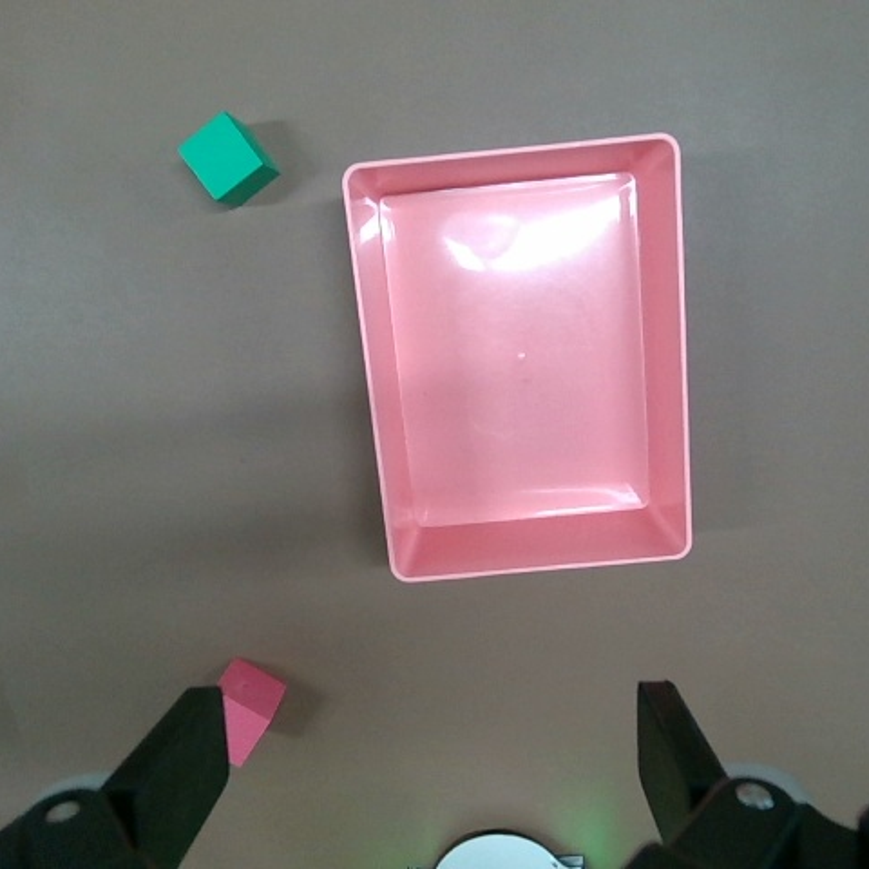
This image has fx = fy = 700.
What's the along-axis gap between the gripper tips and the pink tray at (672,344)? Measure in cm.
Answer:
around 38.6cm
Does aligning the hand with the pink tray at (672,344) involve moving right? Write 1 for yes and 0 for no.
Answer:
1
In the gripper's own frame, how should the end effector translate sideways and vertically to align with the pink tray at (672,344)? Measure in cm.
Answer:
right 16.4cm / up 8.7cm
